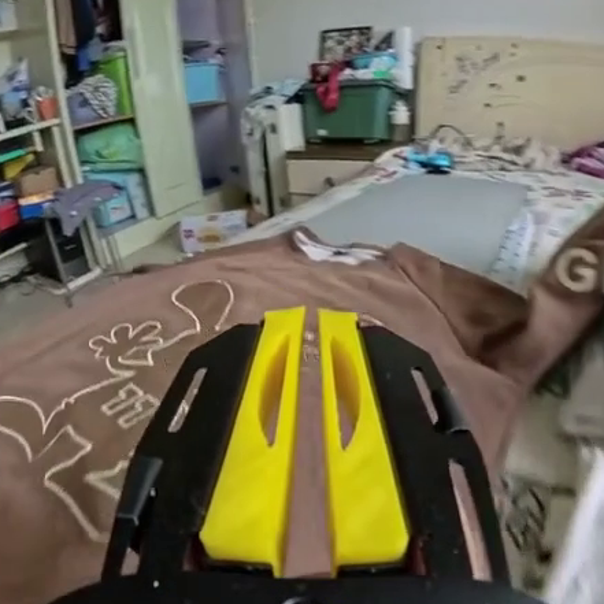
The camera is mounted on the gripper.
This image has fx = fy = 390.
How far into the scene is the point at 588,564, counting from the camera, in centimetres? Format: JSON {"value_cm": 18.5}
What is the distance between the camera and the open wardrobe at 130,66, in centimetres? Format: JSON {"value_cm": 228.0}
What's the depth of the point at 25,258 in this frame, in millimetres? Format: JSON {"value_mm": 2509}
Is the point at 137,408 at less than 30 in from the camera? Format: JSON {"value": true}
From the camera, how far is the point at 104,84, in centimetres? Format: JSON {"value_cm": 220.2}
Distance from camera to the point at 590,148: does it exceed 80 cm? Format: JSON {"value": true}
